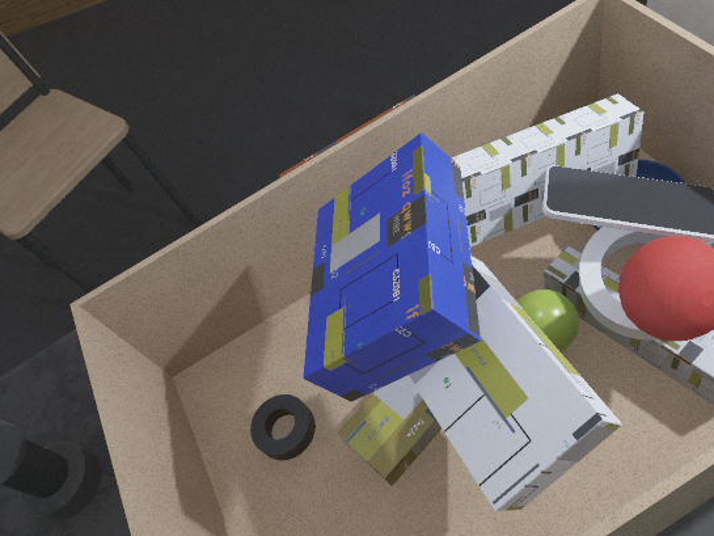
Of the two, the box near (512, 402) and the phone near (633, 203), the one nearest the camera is the box.
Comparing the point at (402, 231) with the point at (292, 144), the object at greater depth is the point at (292, 144).
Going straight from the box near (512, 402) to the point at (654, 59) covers 387 mm.
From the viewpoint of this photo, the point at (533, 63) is 636 mm away.
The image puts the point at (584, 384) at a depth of 422 mm.
